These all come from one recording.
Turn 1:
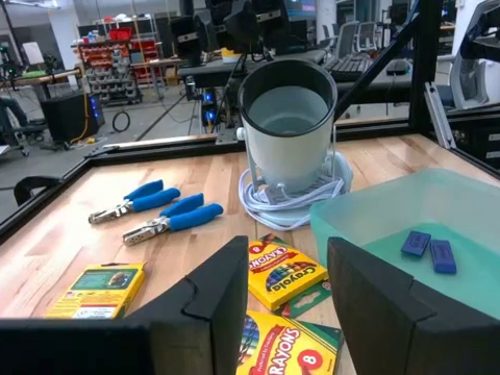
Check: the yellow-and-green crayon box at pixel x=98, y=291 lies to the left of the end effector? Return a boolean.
true

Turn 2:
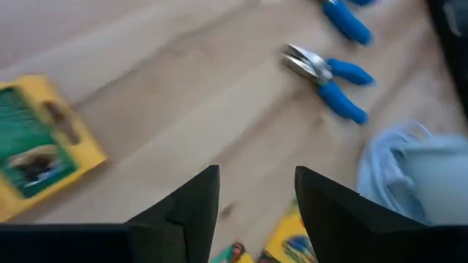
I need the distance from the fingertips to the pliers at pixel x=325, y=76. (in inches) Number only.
7.5

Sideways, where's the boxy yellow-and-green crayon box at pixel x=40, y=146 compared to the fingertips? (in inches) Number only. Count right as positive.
-5.2

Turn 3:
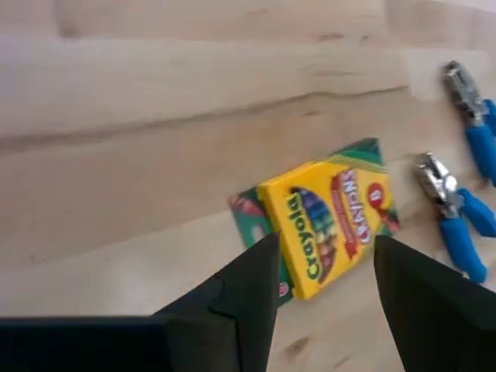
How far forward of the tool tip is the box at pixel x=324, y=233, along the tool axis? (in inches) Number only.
3.3

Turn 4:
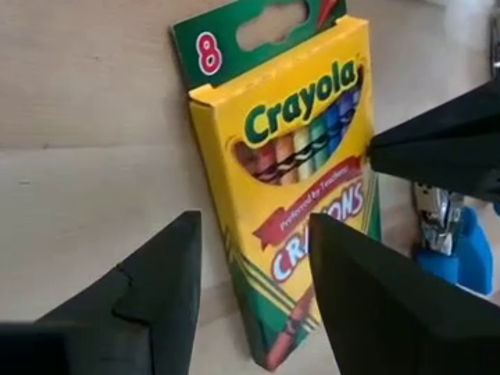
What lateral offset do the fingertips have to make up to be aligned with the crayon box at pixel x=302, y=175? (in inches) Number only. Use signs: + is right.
+0.6

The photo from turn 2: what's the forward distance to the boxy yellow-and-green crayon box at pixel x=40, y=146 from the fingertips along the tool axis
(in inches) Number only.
1.4

